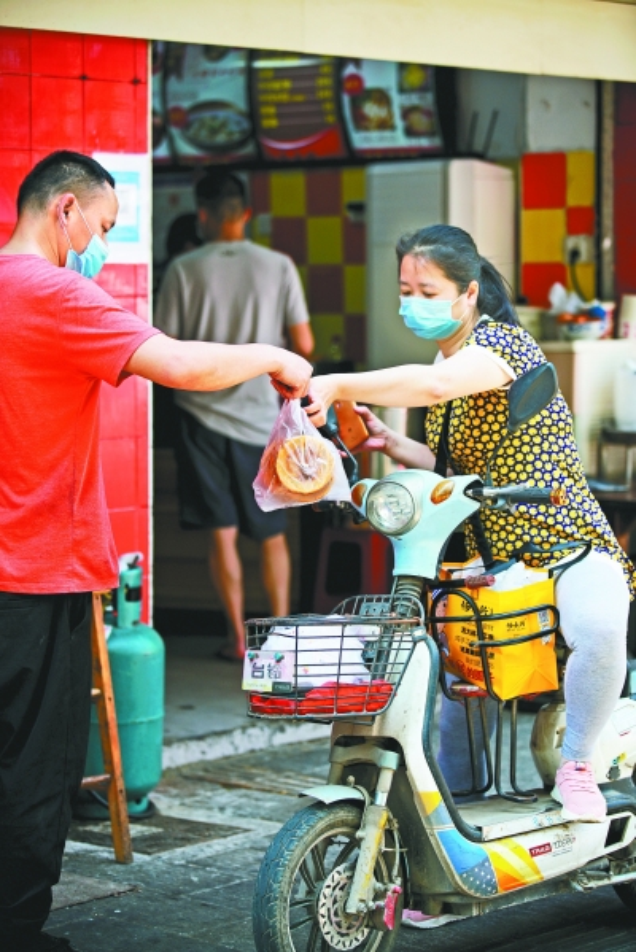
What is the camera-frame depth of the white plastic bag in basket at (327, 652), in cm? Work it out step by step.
Edge pixels: (261, 646), (378, 635)
Physical span across the line of sight ≈ 28.5 cm
Span in pixels = sqrt((378 - 261)^2 + (646 - 635)^2) = 118 px
Focal length ≈ 3200 px
Depth = focal length * physical span / span in pixels = 3200 * 28.5 / 118 = 772.9 cm
